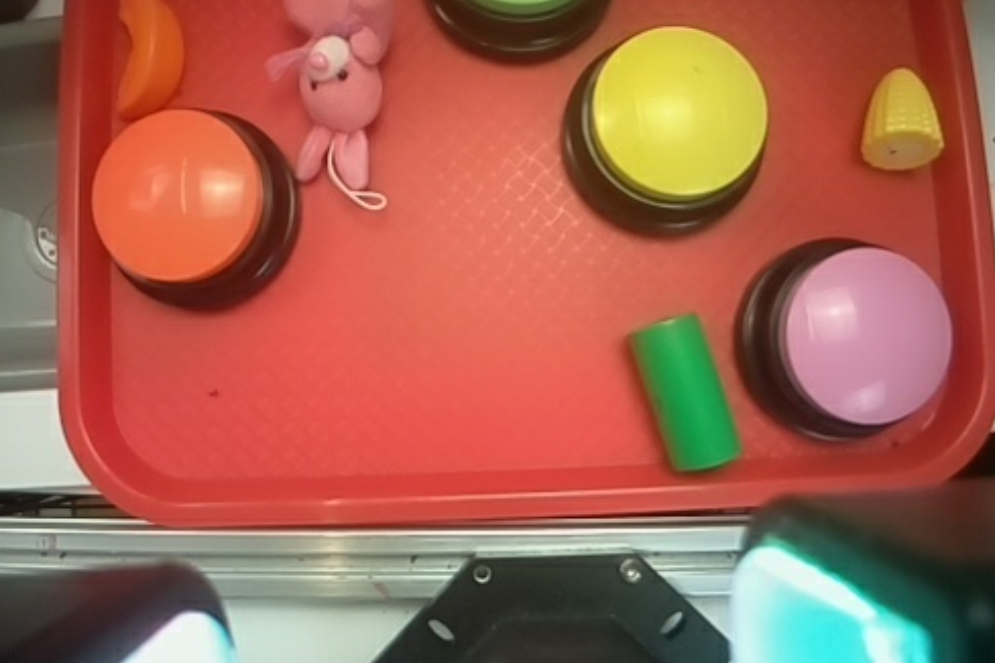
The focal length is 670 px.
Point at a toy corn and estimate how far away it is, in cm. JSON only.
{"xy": [900, 118], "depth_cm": 27.9}
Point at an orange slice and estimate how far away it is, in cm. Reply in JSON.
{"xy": [153, 45], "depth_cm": 28.2}
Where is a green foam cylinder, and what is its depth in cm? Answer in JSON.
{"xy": [686, 395], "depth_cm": 27.8}
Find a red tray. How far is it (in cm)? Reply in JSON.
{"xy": [462, 338], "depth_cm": 29.5}
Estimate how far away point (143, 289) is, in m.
0.286
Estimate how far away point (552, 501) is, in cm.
28.7
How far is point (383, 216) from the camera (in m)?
0.296
